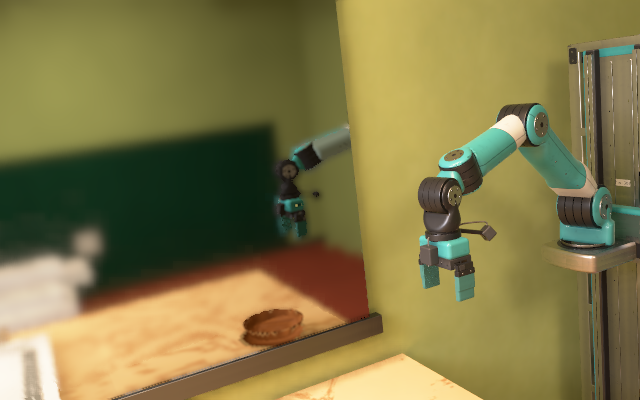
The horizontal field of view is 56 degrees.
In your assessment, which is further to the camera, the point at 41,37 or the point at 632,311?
the point at 632,311

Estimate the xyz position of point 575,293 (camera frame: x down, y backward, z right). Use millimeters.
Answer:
(302, -1947, 826)

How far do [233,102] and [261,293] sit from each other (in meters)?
0.446

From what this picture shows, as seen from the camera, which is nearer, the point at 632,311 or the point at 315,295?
the point at 315,295

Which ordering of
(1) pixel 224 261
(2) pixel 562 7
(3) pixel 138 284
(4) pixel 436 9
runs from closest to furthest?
1. (3) pixel 138 284
2. (1) pixel 224 261
3. (4) pixel 436 9
4. (2) pixel 562 7

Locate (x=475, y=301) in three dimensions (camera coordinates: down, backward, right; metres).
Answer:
(0.295, -1.751, 0.452)

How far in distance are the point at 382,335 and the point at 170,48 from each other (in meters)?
0.903

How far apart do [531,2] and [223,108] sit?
981mm

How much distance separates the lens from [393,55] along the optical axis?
60.25 inches

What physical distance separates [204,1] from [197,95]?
19.8cm

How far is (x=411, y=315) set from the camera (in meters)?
1.648

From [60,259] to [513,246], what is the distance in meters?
1.247

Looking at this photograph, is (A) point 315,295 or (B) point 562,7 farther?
(B) point 562,7

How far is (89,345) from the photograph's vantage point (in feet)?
4.093

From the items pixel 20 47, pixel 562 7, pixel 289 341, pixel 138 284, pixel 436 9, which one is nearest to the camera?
pixel 20 47

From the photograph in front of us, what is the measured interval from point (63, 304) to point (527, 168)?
4.287 feet

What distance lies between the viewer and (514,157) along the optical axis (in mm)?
1760

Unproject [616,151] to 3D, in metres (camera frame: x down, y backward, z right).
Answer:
(-0.129, -1.598, 0.787)

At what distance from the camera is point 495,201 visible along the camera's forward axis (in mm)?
1744

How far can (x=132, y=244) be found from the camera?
49.81 inches

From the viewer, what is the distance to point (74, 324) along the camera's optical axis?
1229mm

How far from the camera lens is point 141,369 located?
4.276ft

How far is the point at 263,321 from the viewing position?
1425 mm
